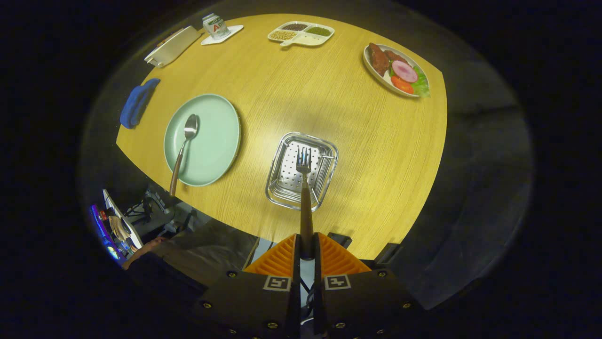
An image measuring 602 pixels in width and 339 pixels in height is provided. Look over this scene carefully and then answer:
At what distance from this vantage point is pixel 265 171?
0.936 ft

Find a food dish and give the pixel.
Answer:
(396, 70)

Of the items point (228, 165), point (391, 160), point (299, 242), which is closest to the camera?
point (299, 242)

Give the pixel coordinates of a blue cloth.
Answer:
(137, 102)

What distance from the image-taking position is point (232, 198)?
0.958 feet

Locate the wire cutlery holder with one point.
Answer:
(324,186)

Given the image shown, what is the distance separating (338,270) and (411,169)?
0.314 m

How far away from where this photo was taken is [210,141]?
27.1 cm

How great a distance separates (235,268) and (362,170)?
508mm

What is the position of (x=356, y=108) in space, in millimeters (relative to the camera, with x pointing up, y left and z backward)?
(155, -103, -272)

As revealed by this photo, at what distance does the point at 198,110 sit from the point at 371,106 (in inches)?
15.00

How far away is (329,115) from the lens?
0.273 meters

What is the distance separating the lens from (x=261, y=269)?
0.262ft

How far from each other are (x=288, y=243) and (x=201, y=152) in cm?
28.4

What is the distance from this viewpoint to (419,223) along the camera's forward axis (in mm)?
297

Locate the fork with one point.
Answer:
[304,189]

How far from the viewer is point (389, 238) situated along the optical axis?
31.0 cm

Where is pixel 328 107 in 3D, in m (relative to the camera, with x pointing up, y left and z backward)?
(0.152, -0.047, -0.271)

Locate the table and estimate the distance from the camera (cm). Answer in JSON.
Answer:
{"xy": [329, 113], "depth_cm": 27.3}

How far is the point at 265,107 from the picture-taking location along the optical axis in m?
0.270

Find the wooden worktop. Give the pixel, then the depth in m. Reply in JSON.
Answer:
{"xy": [367, 155], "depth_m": 0.283}

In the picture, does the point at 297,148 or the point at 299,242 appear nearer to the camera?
the point at 299,242

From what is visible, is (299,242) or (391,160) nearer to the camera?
(299,242)
